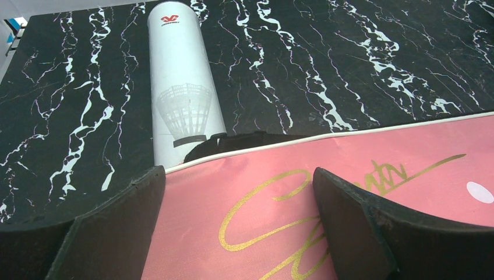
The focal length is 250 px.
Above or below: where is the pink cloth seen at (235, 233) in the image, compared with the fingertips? below
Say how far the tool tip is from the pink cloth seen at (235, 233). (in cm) 3.4 centimetres
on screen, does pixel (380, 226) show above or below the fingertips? below
